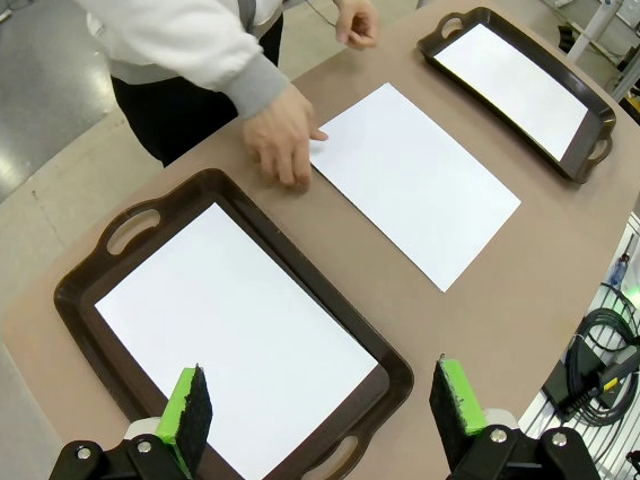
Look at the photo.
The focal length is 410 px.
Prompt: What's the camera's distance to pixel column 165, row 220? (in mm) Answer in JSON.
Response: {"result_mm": 518}

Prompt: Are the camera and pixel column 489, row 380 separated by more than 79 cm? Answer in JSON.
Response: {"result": false}

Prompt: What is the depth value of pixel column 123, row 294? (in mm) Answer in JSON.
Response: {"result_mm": 474}

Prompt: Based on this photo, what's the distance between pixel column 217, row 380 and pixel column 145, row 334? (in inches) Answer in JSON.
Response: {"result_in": 4.2}

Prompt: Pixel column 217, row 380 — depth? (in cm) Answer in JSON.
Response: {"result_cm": 44.7}

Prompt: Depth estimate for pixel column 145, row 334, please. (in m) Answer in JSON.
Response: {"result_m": 0.458}

